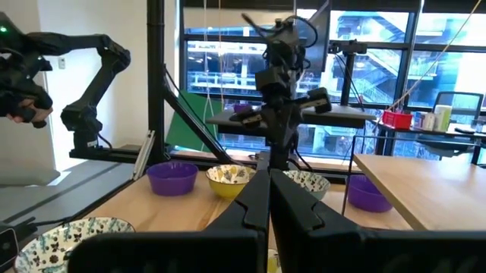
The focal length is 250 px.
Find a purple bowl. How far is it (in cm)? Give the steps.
Location: (164, 183)
Opposite edges: (149, 178), (195, 178)
Apparent span = 195 - 149 = 46 px
Physical span ≈ 10.3 cm
Depth = focal length · physical span / apparent span = 250 · 10.3 / 46 = 56.0 cm
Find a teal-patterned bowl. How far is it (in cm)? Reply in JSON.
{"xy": [42, 257], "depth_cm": 30.3}
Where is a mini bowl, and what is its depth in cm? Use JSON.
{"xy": [228, 177], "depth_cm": 62.0}
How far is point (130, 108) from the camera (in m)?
3.306
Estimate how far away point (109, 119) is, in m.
3.293
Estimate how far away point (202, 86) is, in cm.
341.4
